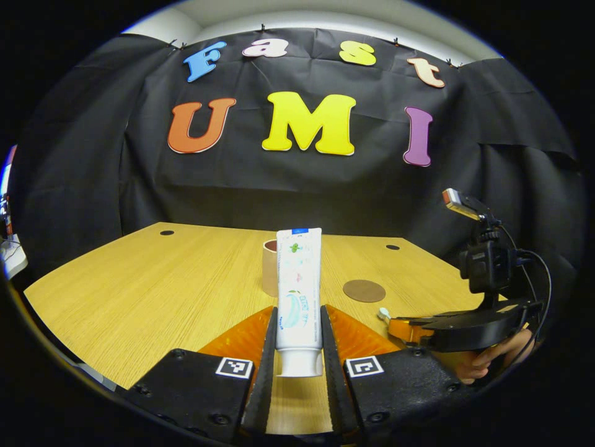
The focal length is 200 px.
I'd like to know which is nearer the camera: the spot at 235,354 or the spot at 181,98. Answer: the spot at 235,354
Report the depth value at the spot at 137,199. Round it. Answer: 62 cm
Give an estimate of the distance between the spot at 235,354 and the spot at 383,228. Round it. Answer: 72 cm
what's the real distance the spot at 147,166 to the spot at 246,172
Round it. Answer: 44 cm
Estimate depth: the spot at 246,172. Round it. Answer: 63 cm
